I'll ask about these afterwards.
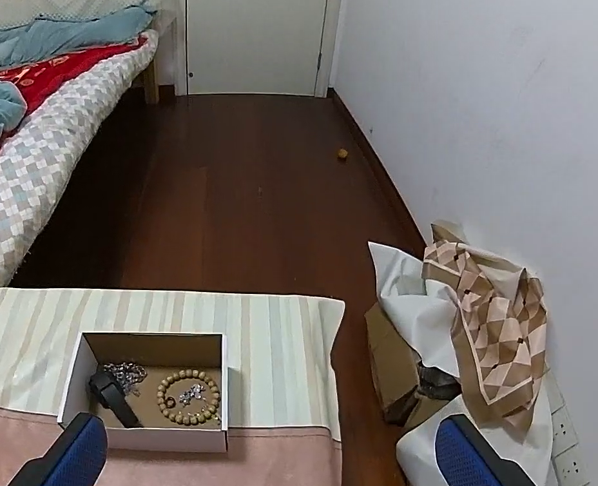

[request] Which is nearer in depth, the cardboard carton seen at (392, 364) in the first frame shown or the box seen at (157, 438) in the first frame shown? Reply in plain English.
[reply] The box sits closer.
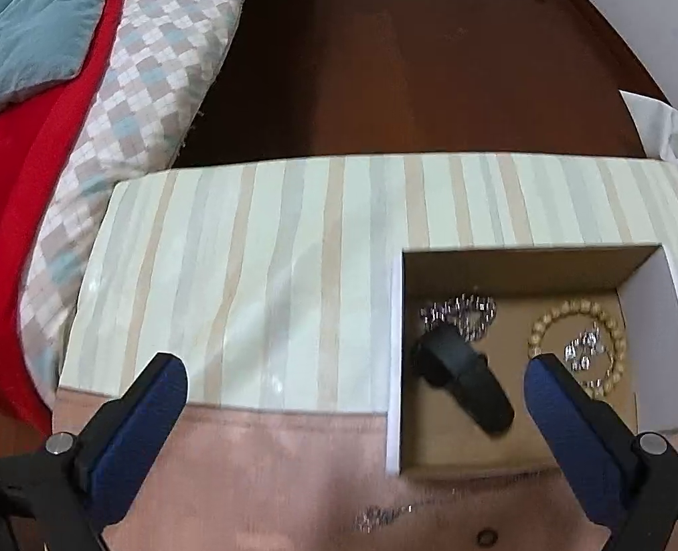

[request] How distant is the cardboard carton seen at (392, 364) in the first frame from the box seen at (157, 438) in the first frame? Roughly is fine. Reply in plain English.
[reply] roughly 63 cm
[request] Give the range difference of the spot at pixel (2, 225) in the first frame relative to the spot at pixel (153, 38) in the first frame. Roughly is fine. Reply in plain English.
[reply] That's about -109 cm.
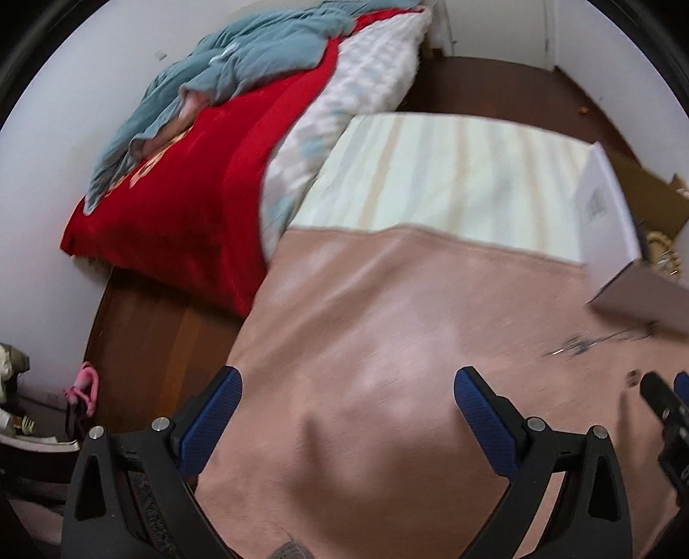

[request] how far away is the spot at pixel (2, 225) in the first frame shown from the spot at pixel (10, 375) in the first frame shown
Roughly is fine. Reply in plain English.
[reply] About 36 cm, straight-line.
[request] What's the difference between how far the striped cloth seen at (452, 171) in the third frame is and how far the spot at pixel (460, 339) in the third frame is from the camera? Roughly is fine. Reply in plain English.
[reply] About 6 cm further away.
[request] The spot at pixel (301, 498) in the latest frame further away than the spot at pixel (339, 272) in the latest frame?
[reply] no
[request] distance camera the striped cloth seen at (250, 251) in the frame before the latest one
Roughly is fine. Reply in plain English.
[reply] 32 cm, roughly.
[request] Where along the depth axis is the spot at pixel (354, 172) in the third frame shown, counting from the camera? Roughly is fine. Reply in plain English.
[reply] 27 cm or so.
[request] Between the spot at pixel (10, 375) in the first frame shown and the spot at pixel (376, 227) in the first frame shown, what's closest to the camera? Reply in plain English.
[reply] The spot at pixel (10, 375) in the first frame shown.
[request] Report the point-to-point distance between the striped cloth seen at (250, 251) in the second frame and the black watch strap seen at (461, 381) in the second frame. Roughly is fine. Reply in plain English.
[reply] They're about 19 cm apart.
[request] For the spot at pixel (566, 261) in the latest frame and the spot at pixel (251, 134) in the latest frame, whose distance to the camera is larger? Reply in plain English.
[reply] Probably the spot at pixel (251, 134) in the latest frame.
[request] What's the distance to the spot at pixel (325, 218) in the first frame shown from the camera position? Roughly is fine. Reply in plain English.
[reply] The camera is 150 cm from the spot at pixel (325, 218) in the first frame shown.
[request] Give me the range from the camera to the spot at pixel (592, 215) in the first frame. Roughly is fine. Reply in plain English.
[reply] Approximately 61 cm.
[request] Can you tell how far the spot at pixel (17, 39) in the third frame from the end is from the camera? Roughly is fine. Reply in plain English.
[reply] That's 153 cm.
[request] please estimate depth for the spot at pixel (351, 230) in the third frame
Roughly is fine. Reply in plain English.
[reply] Depth: 23 cm.
